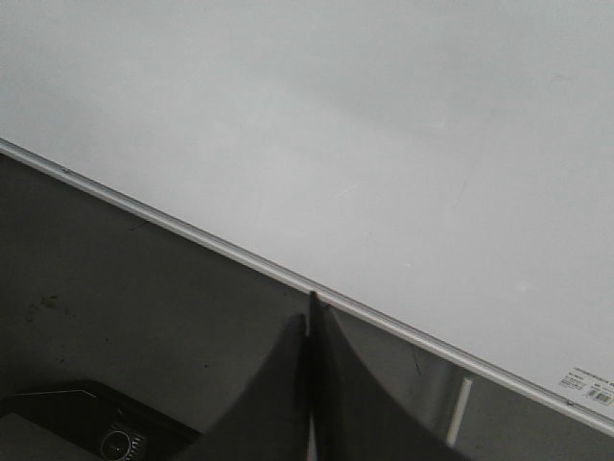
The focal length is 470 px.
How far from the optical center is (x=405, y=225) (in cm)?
38.9

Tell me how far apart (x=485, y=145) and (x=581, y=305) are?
15.5 centimetres

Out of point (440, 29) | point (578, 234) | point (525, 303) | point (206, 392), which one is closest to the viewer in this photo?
point (440, 29)

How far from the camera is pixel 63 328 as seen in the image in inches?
42.36

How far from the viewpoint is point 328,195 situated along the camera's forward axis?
1.306ft

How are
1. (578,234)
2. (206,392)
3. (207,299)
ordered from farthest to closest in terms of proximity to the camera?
1. (207,299)
2. (206,392)
3. (578,234)

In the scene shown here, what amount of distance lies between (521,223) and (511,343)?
0.123 metres

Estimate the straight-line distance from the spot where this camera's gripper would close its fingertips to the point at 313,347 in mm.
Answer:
24

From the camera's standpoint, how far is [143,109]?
413 mm

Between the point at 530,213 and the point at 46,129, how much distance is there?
17.20 inches

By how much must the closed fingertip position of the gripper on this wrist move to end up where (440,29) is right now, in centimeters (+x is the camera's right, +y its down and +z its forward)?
(8.4, -15.3, 18.7)

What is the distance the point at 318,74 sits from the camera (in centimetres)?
34.6

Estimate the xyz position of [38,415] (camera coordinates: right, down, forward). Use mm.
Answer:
(-479, 353, 861)

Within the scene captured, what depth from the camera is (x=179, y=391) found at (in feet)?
3.419

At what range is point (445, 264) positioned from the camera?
15.59 inches

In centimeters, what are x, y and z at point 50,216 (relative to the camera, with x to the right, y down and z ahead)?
(-62.5, -0.7, 117.3)

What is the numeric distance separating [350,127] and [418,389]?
88.9cm

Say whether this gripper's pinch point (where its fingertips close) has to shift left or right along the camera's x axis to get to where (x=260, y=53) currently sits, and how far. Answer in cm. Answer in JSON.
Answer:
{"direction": "left", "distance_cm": 3.5}

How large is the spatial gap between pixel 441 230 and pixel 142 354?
885mm

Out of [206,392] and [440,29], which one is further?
[206,392]

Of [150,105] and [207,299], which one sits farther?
[207,299]

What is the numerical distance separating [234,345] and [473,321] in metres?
0.767

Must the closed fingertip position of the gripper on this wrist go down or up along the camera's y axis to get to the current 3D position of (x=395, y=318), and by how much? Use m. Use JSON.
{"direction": "down", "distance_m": 0.061}

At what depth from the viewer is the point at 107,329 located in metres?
1.084

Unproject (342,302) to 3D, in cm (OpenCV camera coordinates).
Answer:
(3.6, 7.8, 44.9)

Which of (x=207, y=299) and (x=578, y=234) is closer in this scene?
(x=578, y=234)

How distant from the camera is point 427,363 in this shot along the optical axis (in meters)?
1.110
